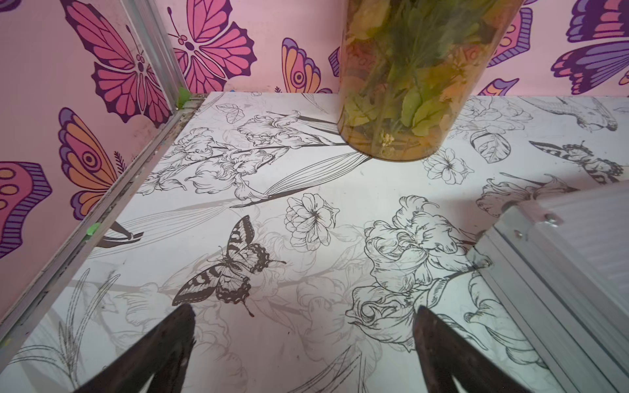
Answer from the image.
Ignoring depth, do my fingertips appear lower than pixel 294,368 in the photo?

No.

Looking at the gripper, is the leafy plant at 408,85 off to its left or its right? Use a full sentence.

The side of the gripper that the leafy plant at 408,85 is on is the right.

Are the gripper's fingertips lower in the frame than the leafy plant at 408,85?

Yes.

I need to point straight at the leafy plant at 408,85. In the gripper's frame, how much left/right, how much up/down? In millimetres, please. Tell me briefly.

Move 103 mm right and 78 mm up.

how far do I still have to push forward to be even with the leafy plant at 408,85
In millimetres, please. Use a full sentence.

Along where the gripper points, the separation between its tips and the leafy plant at 408,85 is 175 mm.

